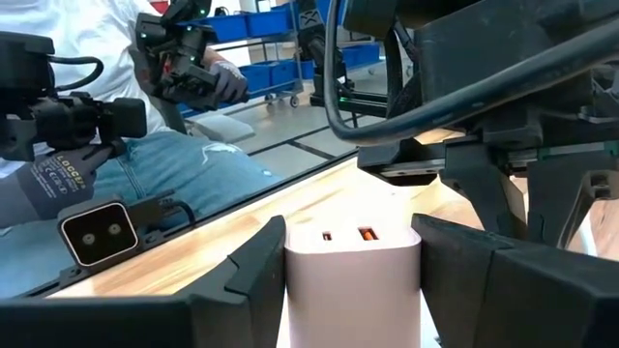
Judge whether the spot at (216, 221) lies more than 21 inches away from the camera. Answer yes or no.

no

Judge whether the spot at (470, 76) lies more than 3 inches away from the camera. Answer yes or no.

yes

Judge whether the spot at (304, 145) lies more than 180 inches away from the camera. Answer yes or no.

no

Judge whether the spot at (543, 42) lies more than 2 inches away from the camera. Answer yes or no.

yes

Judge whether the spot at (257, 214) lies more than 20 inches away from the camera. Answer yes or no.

no

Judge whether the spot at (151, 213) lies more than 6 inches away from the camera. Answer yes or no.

yes

